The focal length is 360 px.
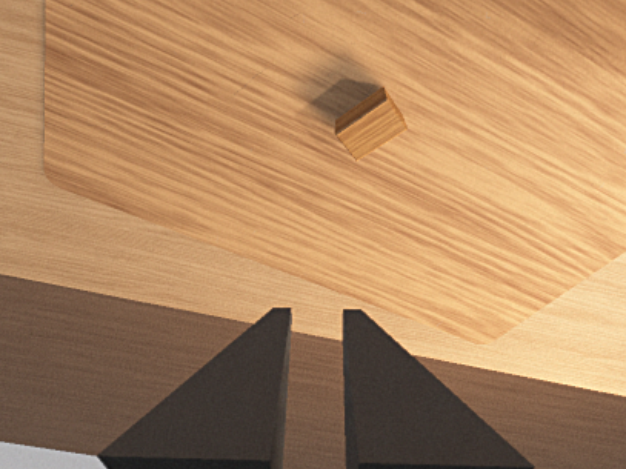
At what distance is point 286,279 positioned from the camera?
474mm

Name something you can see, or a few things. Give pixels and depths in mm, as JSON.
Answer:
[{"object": "block", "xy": [369, 125], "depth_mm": 292}]

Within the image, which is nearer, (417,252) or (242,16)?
(242,16)

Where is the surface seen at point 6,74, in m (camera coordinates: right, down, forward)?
(-0.278, -0.146, 0.317)

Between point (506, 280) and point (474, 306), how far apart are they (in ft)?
0.194

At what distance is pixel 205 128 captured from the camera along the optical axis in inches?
13.26

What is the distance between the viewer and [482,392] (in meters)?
2.475

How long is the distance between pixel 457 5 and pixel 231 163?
0.240m

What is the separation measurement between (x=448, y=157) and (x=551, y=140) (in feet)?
0.300

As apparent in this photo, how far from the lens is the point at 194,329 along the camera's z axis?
86.67 inches

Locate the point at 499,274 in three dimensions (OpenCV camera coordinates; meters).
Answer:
(0.228, 0.048, 0.441)

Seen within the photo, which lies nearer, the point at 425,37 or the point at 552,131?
the point at 425,37

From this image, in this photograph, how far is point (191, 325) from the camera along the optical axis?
85.50 inches

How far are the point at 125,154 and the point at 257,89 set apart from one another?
15.9cm

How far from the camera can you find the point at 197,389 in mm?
79

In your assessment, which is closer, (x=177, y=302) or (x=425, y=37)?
(x=425, y=37)

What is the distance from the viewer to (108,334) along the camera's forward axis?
7.531ft

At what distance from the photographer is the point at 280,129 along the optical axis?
33.3cm
